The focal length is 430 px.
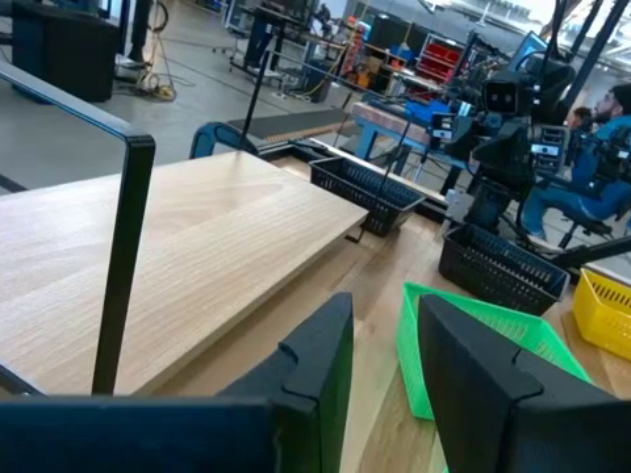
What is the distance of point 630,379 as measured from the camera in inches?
17.54

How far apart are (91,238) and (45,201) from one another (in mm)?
58

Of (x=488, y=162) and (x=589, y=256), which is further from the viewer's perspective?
(x=589, y=256)

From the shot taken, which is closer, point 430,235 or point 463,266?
point 463,266

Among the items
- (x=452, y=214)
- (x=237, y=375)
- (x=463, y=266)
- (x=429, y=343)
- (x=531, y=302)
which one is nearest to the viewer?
(x=429, y=343)

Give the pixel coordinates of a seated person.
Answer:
[614, 111]

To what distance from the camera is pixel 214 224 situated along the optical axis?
1.254ft

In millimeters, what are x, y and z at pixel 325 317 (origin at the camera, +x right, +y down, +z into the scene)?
(2, 17, 89)

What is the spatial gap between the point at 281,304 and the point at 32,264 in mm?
186

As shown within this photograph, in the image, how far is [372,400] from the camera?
0.31 metres

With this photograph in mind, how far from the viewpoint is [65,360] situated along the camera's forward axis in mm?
219

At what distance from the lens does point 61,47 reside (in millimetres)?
2741

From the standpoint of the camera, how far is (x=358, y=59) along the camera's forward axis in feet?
11.53

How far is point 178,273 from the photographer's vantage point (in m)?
0.30

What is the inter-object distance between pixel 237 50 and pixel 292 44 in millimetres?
773

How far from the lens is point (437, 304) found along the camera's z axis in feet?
0.31

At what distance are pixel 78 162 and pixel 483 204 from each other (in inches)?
81.80

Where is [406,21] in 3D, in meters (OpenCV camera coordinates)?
(0.724, -1.697, 3.305)
